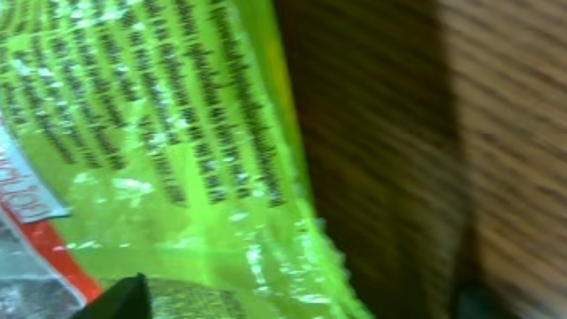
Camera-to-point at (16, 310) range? 0.14 metres from the camera.
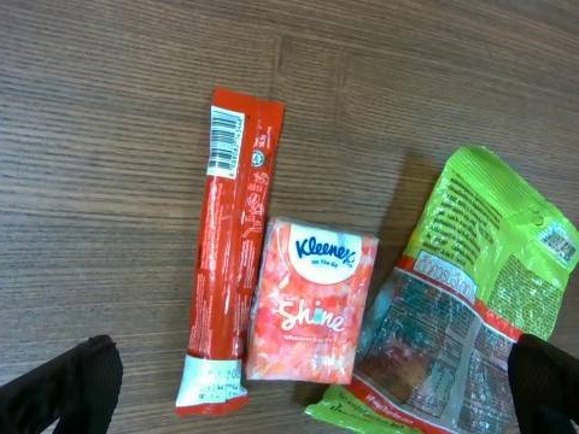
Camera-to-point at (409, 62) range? 0.22 metres from the camera.
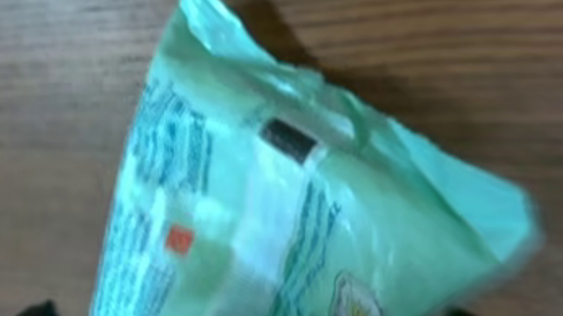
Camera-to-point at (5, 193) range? 0.15 metres from the camera.
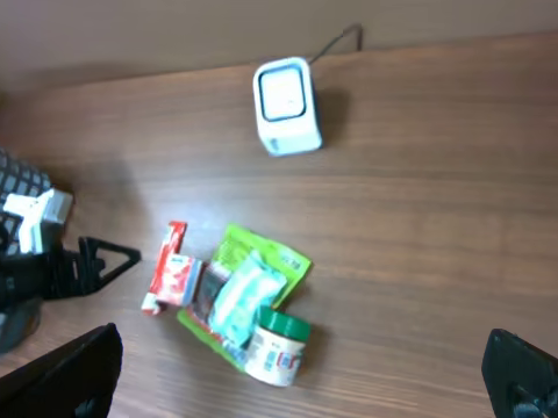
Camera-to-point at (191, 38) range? 0.68 metres from the camera.
